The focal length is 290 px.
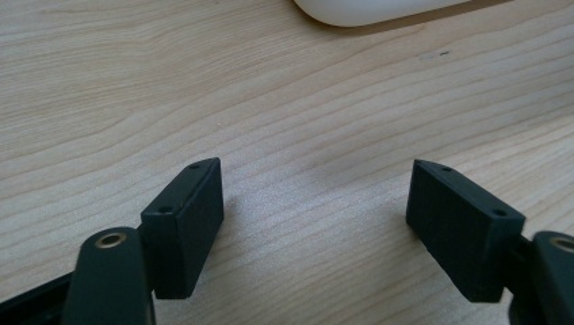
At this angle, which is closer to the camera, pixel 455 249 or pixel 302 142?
pixel 455 249

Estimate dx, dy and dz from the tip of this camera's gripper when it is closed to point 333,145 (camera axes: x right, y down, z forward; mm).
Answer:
(9, -13, 8)

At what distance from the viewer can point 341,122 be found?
126 mm

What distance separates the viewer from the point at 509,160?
0.384 feet

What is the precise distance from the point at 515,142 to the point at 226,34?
5.65 inches

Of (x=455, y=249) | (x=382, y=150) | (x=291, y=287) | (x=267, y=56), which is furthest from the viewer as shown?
(x=267, y=56)

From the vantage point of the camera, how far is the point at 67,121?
0.411 feet

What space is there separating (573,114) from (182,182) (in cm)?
16.4

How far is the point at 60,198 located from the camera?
108 millimetres

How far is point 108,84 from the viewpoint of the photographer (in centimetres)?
13.6

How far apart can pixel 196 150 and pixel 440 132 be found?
102mm

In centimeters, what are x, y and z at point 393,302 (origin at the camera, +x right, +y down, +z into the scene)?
(3.4, 4.4, 9.1)

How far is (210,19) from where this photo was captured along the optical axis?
160mm

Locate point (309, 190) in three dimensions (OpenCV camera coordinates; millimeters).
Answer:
(9, 11, 110)

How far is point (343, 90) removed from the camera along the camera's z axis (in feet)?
0.443

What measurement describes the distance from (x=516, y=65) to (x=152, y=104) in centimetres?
17.6

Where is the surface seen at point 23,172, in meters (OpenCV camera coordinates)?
(-0.102, 0.004, 0.113)

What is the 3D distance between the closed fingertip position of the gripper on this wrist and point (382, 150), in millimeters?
31

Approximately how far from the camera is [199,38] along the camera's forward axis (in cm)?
15.2

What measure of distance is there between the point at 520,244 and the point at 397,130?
7.2 cm

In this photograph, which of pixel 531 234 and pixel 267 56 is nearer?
pixel 531 234

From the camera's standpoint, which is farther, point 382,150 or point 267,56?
point 267,56

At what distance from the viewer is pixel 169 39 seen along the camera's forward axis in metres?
0.152

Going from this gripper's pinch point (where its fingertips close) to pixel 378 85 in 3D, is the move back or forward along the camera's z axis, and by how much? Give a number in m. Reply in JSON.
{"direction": "forward", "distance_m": 0.024}

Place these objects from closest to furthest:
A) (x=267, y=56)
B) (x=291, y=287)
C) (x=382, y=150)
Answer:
(x=291, y=287) → (x=382, y=150) → (x=267, y=56)

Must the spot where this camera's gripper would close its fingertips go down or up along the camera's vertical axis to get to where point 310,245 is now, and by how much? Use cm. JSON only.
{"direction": "down", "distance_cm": 2.2}

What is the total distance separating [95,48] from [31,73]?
0.031 m
